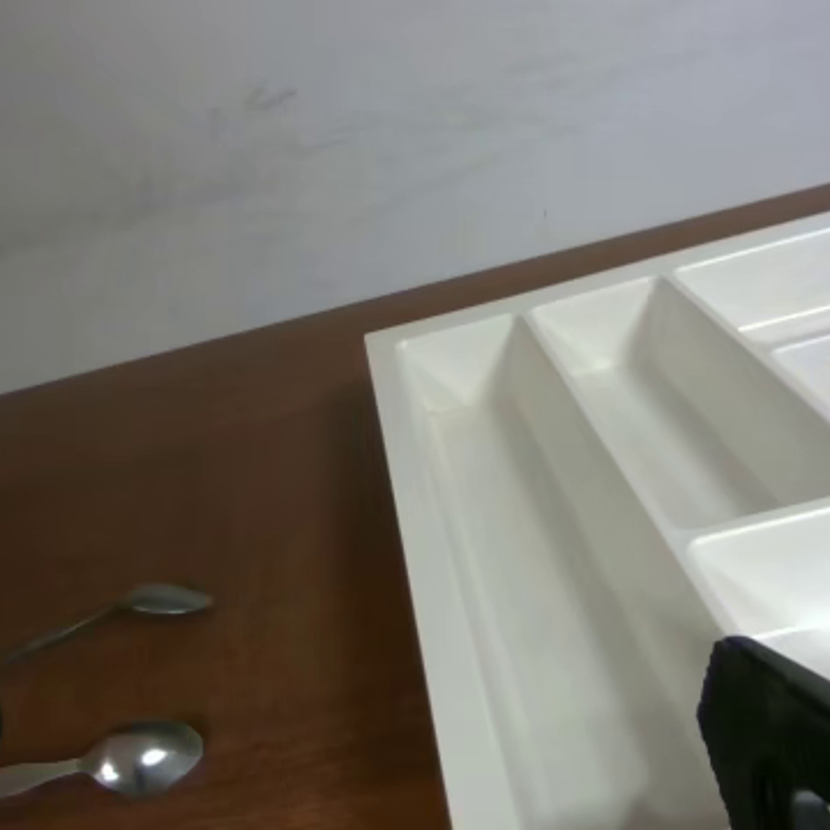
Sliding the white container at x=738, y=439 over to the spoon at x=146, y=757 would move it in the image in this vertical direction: down.
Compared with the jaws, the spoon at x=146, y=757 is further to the left in the image.
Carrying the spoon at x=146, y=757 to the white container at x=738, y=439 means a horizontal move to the right in the frame.
